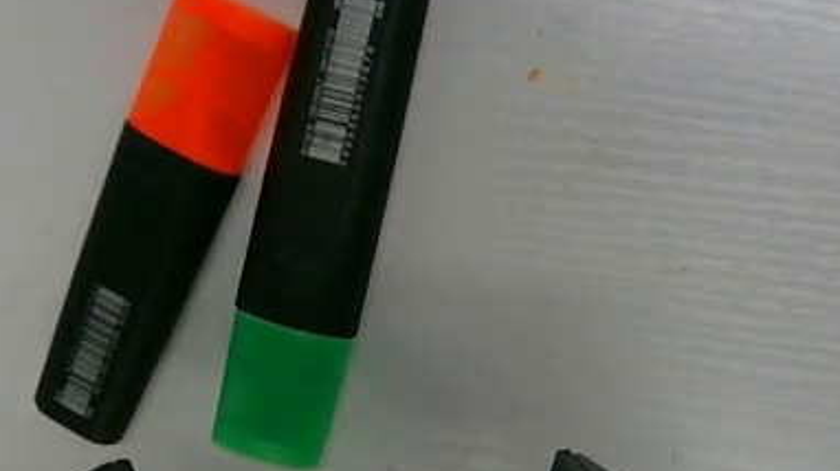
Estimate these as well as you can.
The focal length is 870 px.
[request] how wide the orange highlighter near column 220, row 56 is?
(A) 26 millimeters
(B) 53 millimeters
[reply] (A) 26 millimeters
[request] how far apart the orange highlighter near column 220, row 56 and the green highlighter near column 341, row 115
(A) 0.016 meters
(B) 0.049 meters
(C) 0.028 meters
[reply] (C) 0.028 meters
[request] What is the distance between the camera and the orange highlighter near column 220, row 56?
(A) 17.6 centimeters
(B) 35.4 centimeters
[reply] (A) 17.6 centimeters
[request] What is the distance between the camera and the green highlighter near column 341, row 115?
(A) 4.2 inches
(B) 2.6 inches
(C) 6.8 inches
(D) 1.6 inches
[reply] (C) 6.8 inches
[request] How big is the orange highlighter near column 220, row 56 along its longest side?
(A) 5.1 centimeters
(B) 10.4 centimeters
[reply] (B) 10.4 centimeters
